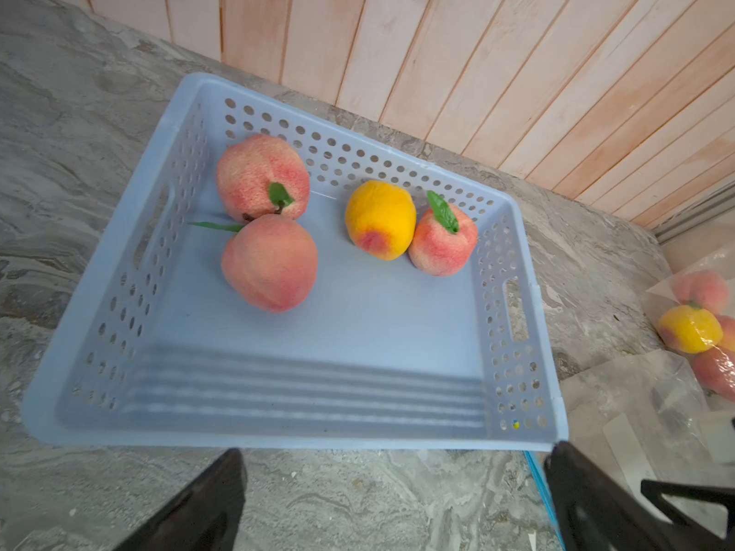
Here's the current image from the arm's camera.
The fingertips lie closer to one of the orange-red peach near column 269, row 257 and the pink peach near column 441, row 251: the orange-red peach.
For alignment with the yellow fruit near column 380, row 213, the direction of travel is left.
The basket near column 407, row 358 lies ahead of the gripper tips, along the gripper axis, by 7.2 inches.
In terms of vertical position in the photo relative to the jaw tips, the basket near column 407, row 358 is further up.
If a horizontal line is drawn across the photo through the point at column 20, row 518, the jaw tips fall above it.
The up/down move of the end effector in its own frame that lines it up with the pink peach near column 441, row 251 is 1.1 inches down.
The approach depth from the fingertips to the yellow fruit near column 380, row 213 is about 8.9 inches.
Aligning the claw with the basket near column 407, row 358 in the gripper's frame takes 0.4 inches to the right and 4.6 inches down.
